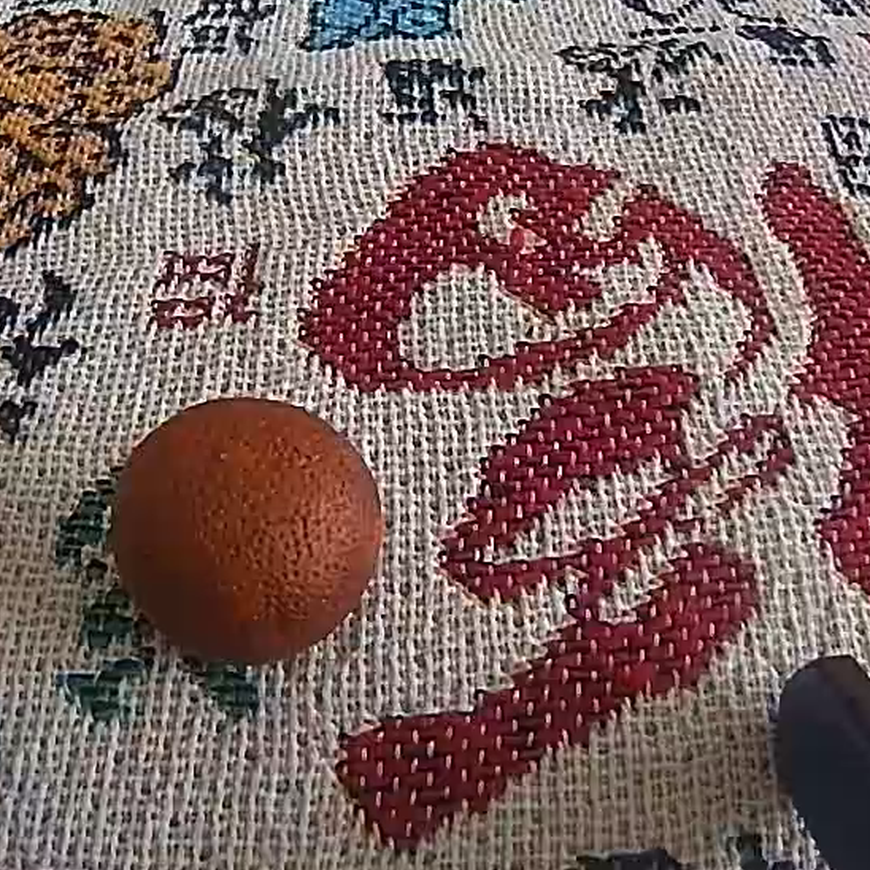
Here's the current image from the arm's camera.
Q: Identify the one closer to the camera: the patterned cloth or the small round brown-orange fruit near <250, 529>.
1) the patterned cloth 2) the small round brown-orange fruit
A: 2)
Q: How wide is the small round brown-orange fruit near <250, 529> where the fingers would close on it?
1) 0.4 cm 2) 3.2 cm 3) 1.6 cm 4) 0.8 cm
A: 2)
